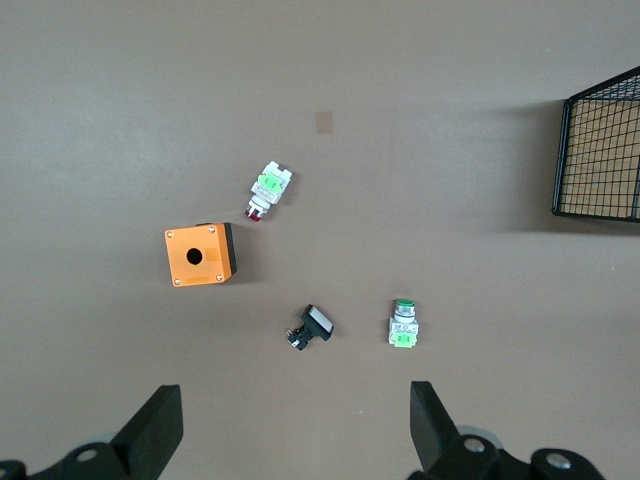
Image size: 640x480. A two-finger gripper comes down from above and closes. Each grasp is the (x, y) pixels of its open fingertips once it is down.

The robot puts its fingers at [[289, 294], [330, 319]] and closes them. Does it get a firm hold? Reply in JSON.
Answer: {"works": false, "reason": "finger_hits_object"}

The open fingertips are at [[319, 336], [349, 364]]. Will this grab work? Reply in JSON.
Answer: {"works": false, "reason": "finger_hits_object"}

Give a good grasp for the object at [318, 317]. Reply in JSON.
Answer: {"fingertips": [[302, 306], [334, 334]]}

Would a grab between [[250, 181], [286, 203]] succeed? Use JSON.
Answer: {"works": true}

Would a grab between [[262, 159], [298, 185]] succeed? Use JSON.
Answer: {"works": true}

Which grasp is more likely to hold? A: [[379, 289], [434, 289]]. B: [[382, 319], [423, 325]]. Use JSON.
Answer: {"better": "B", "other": "misses"}

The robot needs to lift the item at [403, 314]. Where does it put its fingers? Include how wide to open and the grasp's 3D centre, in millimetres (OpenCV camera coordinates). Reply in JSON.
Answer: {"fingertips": [[383, 317], [423, 323]], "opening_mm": 58, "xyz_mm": [117, 111, 566]}

